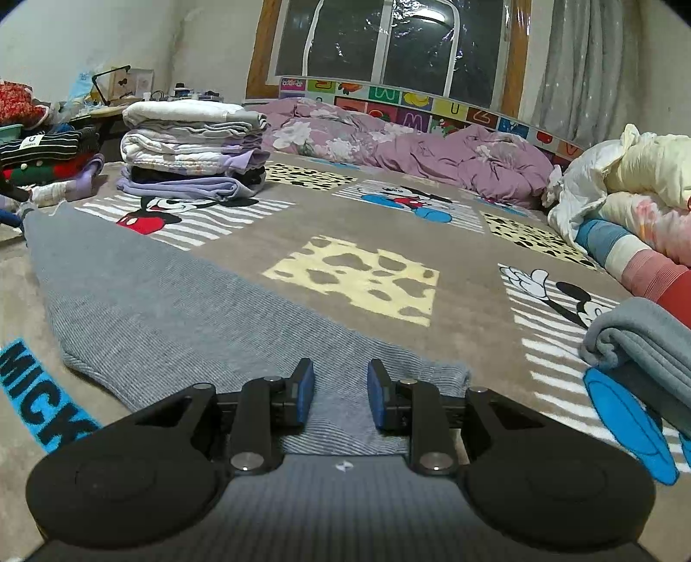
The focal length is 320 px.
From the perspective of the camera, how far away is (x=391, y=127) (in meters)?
1.425

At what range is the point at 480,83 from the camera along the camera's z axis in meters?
1.320

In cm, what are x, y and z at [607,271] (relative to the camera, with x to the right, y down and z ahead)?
(56.8, -4.5, 51.3)

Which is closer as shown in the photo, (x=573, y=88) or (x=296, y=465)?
(x=296, y=465)

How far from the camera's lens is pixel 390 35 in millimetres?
1297

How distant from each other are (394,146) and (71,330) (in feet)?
4.398

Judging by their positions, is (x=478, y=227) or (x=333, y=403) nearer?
(x=333, y=403)

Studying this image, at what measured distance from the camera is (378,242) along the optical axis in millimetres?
381

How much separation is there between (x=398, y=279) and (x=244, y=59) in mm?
1995

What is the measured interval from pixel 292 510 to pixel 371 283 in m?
0.245

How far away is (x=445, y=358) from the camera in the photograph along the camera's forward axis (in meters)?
0.201

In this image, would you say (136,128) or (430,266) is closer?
(430,266)

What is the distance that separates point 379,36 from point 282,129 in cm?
79.3

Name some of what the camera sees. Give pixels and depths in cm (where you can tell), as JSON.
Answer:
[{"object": "Mickey-print blanket", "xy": [354, 276], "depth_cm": 28.9}, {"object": "folded grey towel", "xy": [643, 341]}]

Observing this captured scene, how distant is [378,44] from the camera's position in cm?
134.0

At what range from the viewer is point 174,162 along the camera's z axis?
44.3cm

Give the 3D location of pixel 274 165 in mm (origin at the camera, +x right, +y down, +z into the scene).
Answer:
(-199, -376, 890)

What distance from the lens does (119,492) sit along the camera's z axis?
38 millimetres
